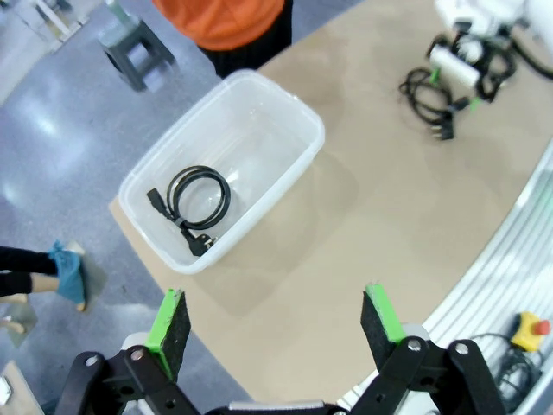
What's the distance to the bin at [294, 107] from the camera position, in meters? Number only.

0.496

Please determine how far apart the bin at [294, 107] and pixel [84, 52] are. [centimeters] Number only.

261.4

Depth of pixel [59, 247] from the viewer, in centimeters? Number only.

148.7

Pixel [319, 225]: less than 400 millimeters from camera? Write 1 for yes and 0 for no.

0

